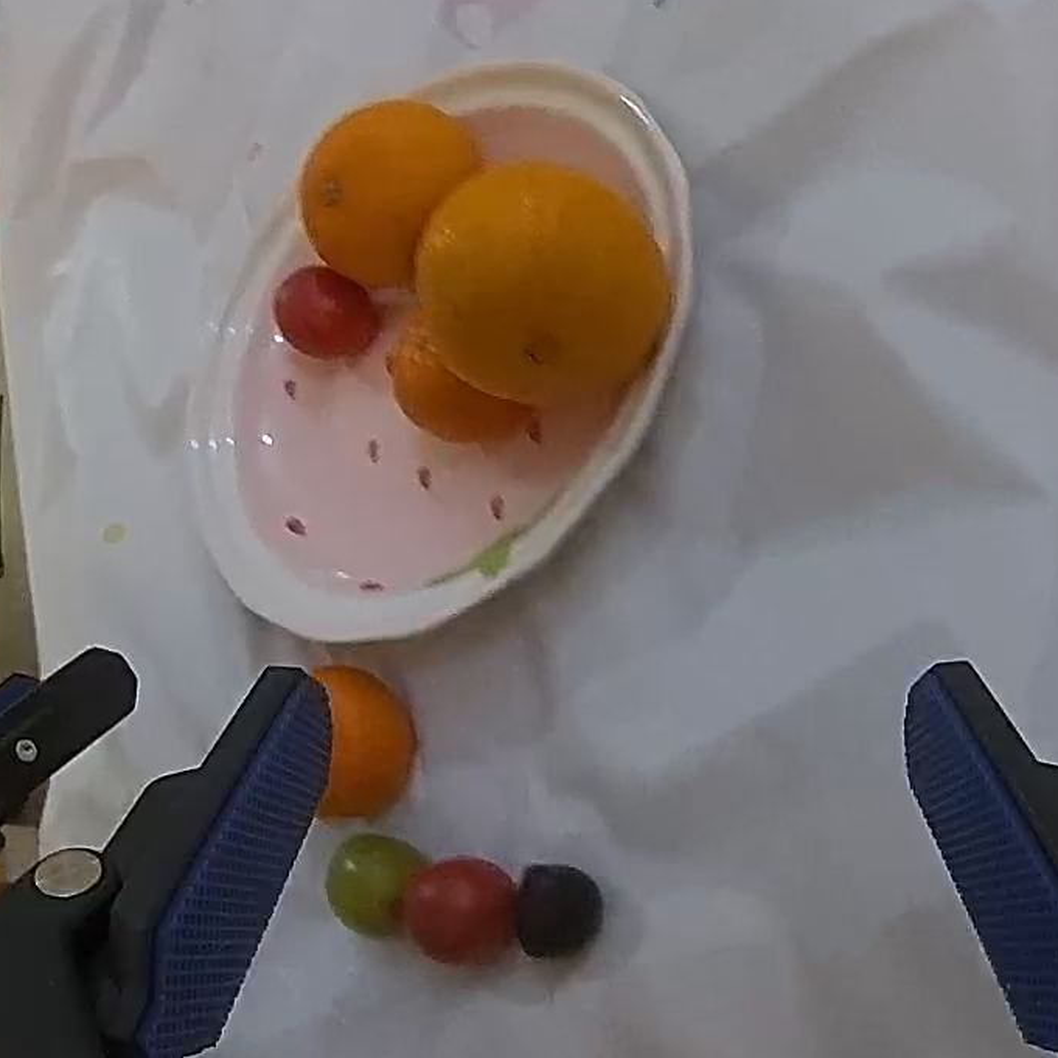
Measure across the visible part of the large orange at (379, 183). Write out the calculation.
Physical size ≈ 6.0 cm
Opposite edges: (330, 266), (426, 105)
Size in the image = sqrt((426 - 330)^2 + (266 - 105)^2) = 187 px
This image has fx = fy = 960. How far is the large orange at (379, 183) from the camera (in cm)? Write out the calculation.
Depth = focal length * physical size / size in the image = 960 * 6.0 / 187 = 30.8 cm
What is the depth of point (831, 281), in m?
0.225
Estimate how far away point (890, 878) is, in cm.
16.8
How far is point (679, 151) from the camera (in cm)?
27.0
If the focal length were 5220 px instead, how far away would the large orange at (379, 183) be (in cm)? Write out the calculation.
Depth = focal length * physical size / size in the image = 5220 * 6.0 / 187 = 167.5 cm
